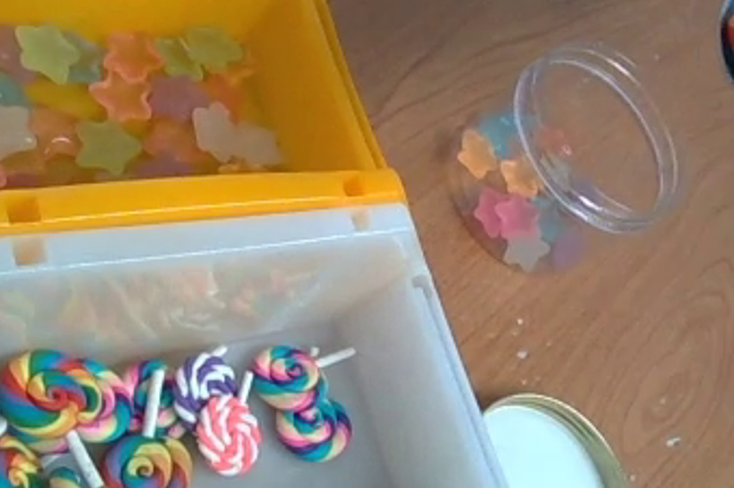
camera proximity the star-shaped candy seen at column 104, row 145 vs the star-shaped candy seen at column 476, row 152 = star-shaped candy seen at column 104, row 145
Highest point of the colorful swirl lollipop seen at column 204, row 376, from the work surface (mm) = 15
